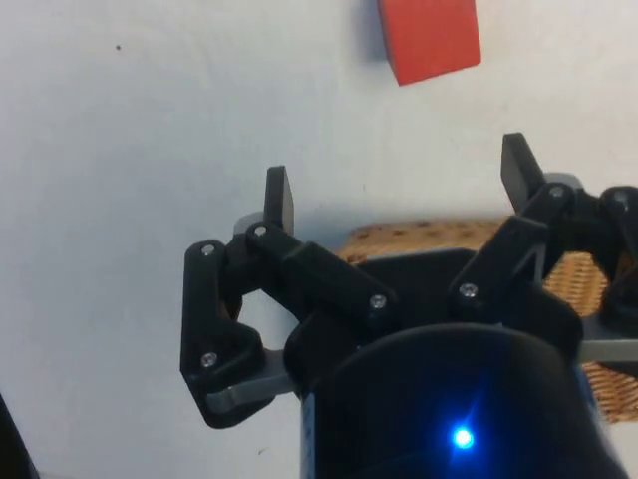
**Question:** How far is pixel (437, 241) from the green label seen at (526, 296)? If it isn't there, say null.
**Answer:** null

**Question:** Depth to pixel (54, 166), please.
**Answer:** 43.3 cm.

